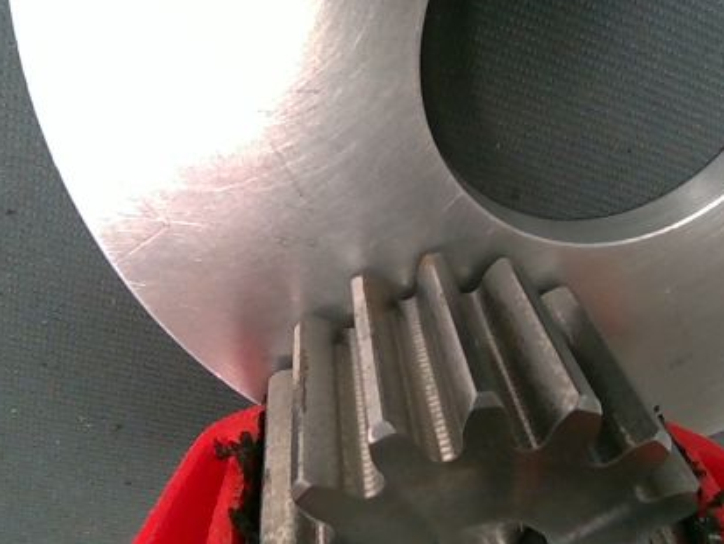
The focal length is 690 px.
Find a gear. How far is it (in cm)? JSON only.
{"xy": [475, 502], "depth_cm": 7.0}
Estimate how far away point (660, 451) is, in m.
0.069
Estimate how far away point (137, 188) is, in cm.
8.3
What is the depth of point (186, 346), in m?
0.095
